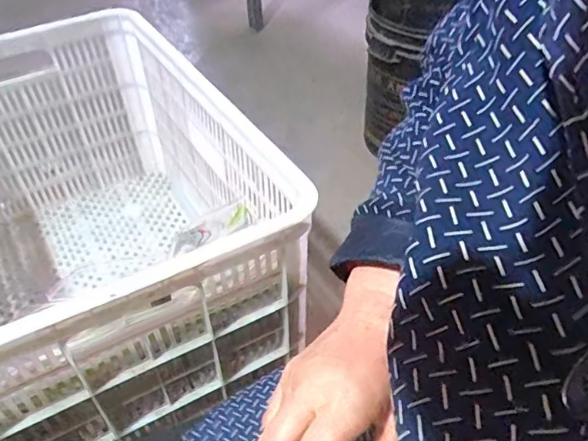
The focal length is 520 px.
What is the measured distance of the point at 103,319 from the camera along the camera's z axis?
44.9cm

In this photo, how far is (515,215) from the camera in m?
0.196

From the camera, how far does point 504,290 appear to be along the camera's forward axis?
17.7cm

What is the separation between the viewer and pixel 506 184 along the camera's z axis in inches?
8.12

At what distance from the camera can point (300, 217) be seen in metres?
0.500

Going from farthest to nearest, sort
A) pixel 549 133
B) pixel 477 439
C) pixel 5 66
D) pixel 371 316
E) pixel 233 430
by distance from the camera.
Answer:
1. pixel 5 66
2. pixel 233 430
3. pixel 371 316
4. pixel 549 133
5. pixel 477 439

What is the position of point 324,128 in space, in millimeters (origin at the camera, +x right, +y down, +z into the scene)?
(102, -297, 1763)

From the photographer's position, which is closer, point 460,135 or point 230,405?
point 460,135

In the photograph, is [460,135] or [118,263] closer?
[460,135]

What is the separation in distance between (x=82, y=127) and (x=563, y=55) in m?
0.909

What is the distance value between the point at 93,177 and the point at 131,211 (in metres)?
0.104

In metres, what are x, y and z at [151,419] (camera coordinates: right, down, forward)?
(-0.162, 0.227, 0.572)

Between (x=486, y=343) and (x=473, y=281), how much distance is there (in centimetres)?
2.2

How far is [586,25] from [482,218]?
0.231 ft

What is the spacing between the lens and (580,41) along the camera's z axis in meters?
0.168

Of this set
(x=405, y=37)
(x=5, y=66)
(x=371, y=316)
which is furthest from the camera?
(x=405, y=37)

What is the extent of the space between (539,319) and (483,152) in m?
0.081

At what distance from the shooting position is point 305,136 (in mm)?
1749

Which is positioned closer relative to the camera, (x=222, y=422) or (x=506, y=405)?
(x=506, y=405)

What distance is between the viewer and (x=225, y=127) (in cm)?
65.2

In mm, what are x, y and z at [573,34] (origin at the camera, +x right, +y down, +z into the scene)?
(89, -58, 171)

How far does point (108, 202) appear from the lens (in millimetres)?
986

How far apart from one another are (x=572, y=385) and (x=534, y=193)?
7.6 cm
